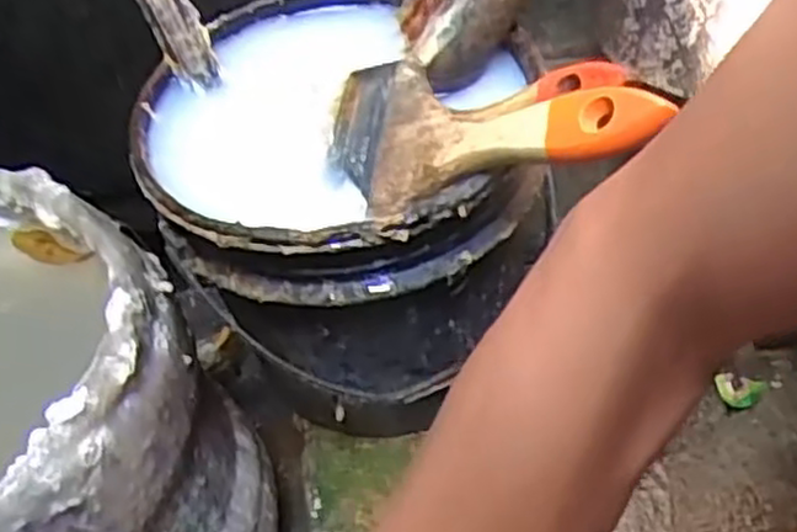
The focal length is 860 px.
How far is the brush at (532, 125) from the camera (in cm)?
36.6
